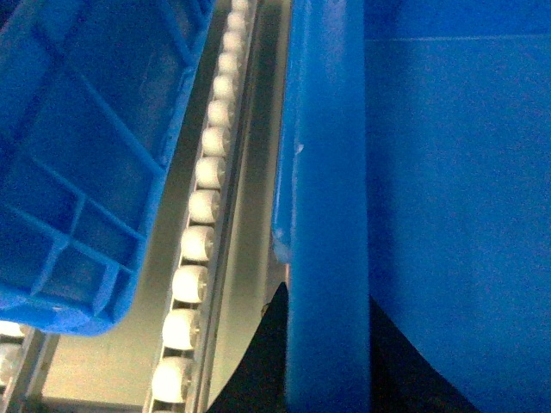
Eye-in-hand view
Is the spot at (x=89, y=260) less than 4.8 inches out from the lens? Yes or no?
Answer:
no
Is it more than 25 inches from the camera to the spot at (x=114, y=244)? Yes or no?
Answer:
no
Judge whether the spot at (x=483, y=157) lies more than 6 inches away from the camera. Yes or no?
Answer:
yes
How far would I have to move to get from the spot at (x=89, y=260) to the spot at (x=398, y=395) in a straight line in inches?
Answer:
approximately 8 inches
Could you estimate how far the spot at (x=22, y=206) is from the camera in inches?
Answer:
approximately 7 inches
What's the camera-distance offset of the spot at (x=401, y=52) beyond the spot at (x=322, y=343) in inches?
Answer:
approximately 8 inches
